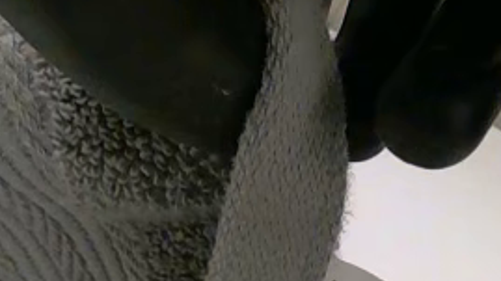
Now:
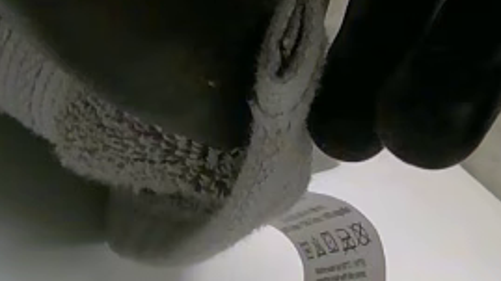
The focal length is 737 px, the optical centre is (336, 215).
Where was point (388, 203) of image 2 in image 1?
out of view
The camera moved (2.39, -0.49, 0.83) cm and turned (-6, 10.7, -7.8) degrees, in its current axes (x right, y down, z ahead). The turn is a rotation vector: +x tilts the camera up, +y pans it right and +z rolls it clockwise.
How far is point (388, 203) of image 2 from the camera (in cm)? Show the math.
Match in image 1: out of view, so can't triangulate
Depth by eye ≈ 48.1 cm
